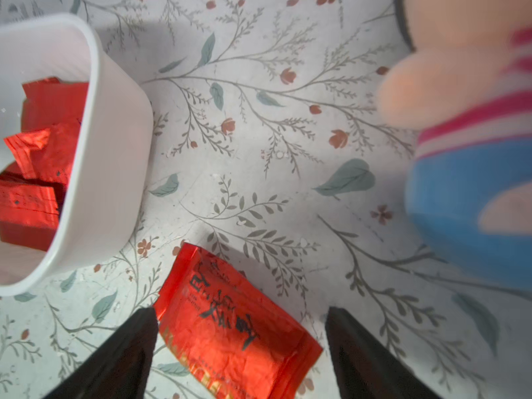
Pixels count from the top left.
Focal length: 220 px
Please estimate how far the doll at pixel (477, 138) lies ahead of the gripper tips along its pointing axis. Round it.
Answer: 1 cm.
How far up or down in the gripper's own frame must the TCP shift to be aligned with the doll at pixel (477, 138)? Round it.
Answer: 7 cm up.
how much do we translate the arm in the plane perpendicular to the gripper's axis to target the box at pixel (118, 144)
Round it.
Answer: 8 cm left / 5 cm up.
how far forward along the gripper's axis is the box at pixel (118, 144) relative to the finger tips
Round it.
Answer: 8 cm.
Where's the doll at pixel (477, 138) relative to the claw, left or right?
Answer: Right.
